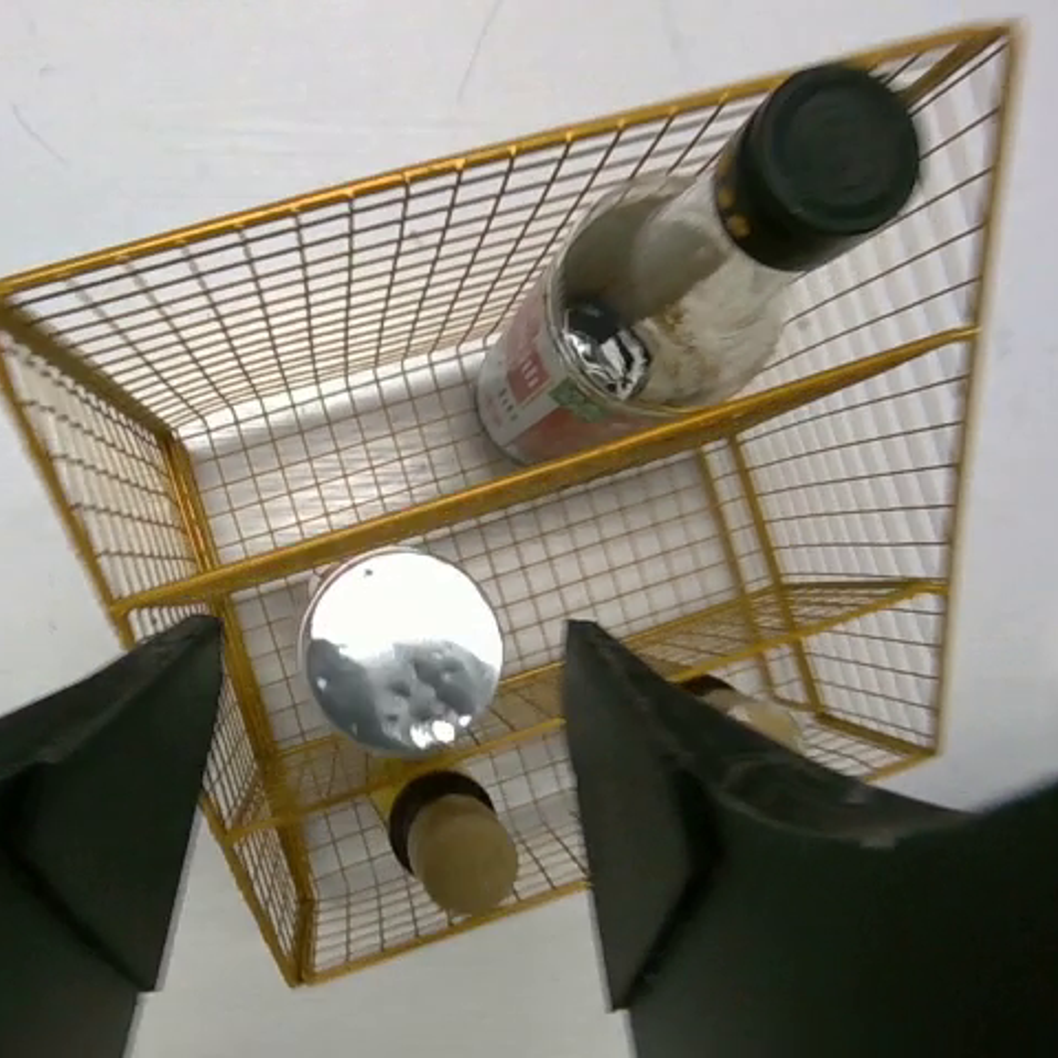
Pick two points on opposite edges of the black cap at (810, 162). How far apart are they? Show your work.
Physical size ~ 3.0 cm
Edges: (758, 110), (877, 229)
Size in pixels = sqrt((877 - 758)**2 + (229 - 110)**2) = 168 px
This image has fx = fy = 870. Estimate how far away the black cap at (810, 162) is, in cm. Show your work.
Depth = focal length * physical size / size in pixels = 870 * 3.0 / 168 = 15.5 cm
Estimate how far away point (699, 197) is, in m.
0.18
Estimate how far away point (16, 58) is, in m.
0.42
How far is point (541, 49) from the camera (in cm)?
44.2
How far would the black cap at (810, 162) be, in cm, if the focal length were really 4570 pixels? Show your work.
Depth = focal length * physical size / size in pixels = 4570 * 3.0 / 168 = 81.6 cm
